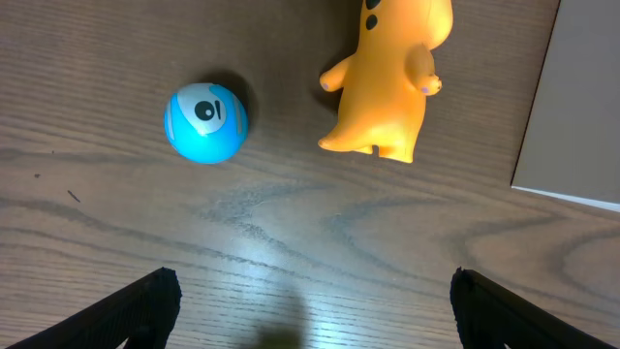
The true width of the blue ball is 5.6 centimetres.
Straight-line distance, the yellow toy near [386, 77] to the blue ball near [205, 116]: 12.2 centimetres.
